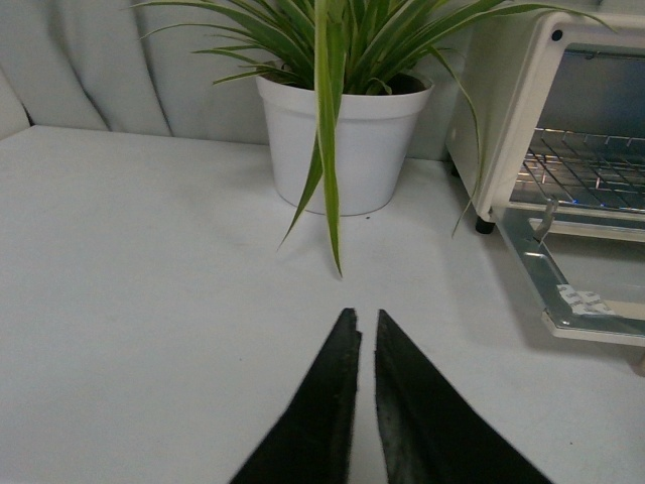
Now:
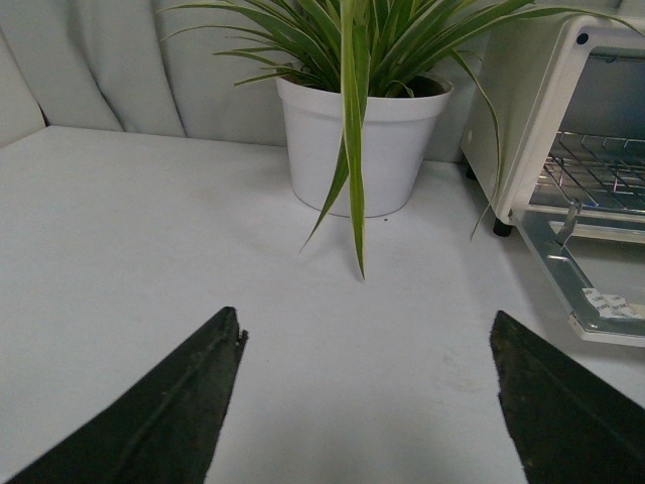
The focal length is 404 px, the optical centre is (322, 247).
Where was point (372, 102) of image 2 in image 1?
[347, 99]
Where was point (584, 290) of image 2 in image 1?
[558, 287]
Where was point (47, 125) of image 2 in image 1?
[32, 125]
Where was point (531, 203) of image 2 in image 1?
[512, 200]
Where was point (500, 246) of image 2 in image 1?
[481, 243]
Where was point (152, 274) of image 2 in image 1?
[129, 274]
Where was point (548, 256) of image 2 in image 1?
[525, 253]
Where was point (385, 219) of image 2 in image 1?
[367, 217]
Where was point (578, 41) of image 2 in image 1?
[553, 38]
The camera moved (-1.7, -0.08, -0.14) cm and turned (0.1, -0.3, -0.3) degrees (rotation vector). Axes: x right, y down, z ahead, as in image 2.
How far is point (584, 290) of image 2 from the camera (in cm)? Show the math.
Same point in image 1: (558, 287)
Lens distortion: small
With the camera's turn undone = (558, 287) rotated by (-0.1, 0.3, 0.3) degrees = (561, 289)
Shift in x = 561 − 584 = -23 px
Pixels from centre = 561 − 322 = 239 px
Depth = (focal length × move right − pixels from centre × move ahead) ÷ shift = (404 × (-1.7) − 239 × (-0.14)) ÷ (-23) = (-686.8 − (-33.46)) ÷ (-23) = -653.34 ÷ (-23) = 28.4 cm
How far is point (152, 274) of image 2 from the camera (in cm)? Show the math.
Same point in image 1: (129, 274)
Lens distortion: small
With the camera's turn undone = (129, 274) rotated by (-0.1, 0.3, 0.3) degrees = (131, 274)
Shift in x = 131 − 152 = -21 px
Pixels from centre = 131 − 322 = -191 px
Depth = (focal length × move right − pixels from centre × move ahead) ÷ shift = (404 × (-1.7) − (-191) × (-0.14)) ÷ (-21) = (-686.8 − 26.74) ÷ (-21) = -713.54 ÷ (-21) = 34.0 cm
